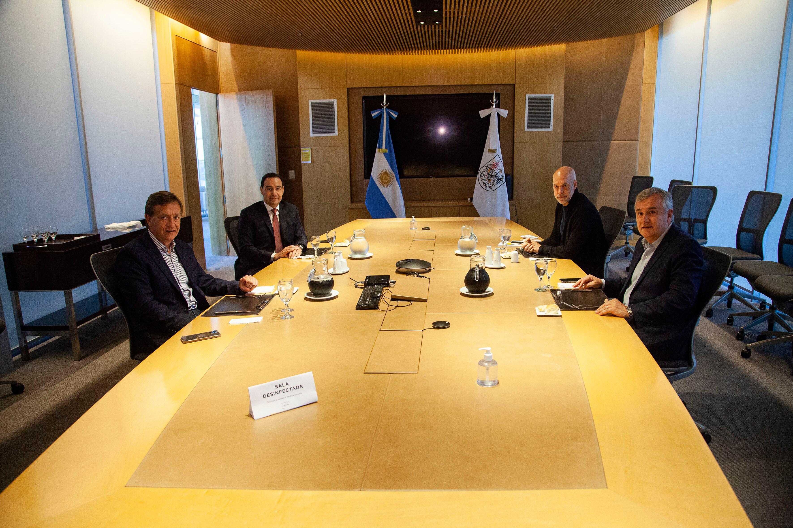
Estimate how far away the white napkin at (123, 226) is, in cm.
501.2
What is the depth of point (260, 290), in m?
2.752
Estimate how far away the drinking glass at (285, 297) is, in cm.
225.0
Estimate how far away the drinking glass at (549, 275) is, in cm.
252.0
